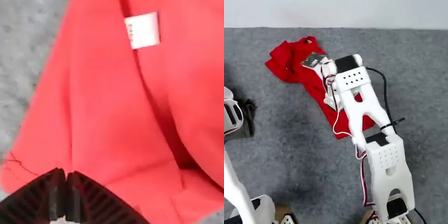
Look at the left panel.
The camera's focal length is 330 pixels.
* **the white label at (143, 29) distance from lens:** 0.170 metres
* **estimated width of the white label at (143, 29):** 0.016 metres
